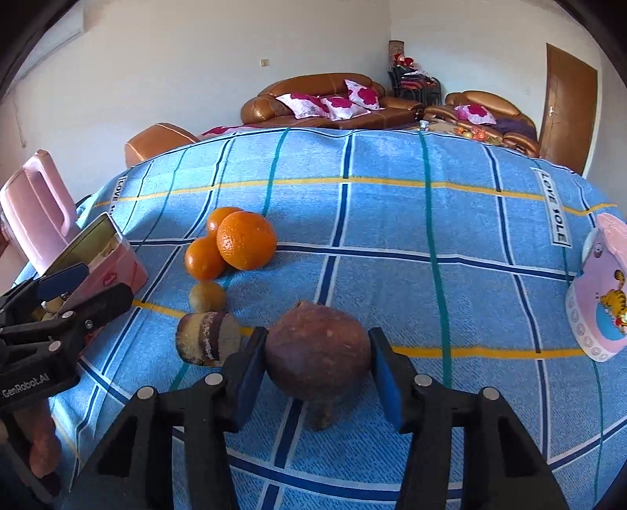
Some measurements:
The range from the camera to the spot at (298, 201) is 227 millimetres.
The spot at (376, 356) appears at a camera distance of 96 millimetres.
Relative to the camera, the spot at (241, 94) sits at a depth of 1863 millimetres.
